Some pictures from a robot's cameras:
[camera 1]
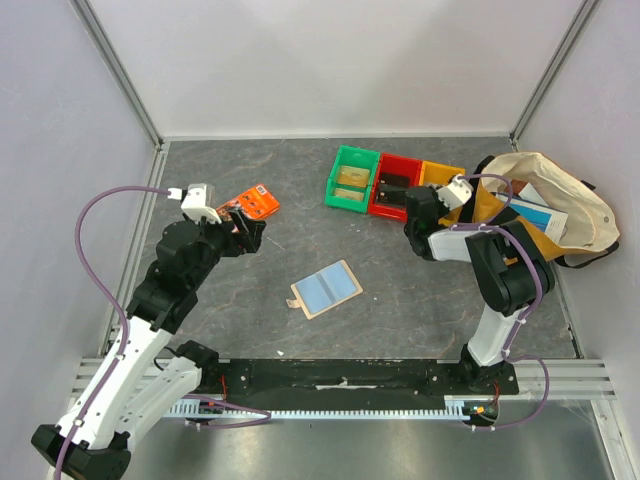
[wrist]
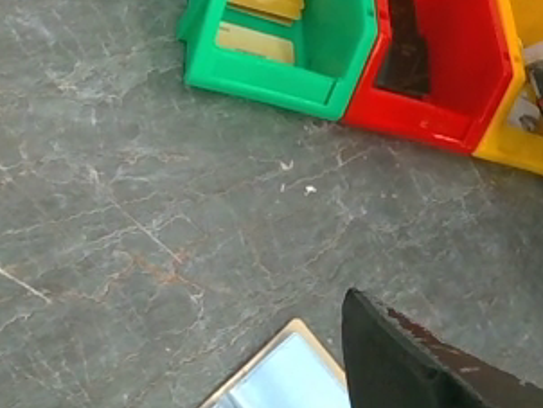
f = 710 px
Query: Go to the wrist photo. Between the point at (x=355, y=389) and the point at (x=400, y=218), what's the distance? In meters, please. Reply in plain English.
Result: About 0.413 metres apart.
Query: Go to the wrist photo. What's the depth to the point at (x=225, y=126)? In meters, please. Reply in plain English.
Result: I'd estimate 0.505 metres.
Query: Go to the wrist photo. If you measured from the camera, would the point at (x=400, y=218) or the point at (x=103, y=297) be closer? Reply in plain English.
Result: The point at (x=103, y=297), I think.
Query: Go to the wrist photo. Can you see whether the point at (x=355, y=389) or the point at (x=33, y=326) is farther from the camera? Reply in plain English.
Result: That's the point at (x=33, y=326).
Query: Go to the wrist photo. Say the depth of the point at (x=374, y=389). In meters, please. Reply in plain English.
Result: The point at (x=374, y=389) sits about 0.132 metres away.
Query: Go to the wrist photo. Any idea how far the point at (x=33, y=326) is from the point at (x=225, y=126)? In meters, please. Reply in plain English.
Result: Around 0.202 metres.
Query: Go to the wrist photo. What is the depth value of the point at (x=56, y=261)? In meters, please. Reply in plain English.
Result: The depth is 0.403 metres.
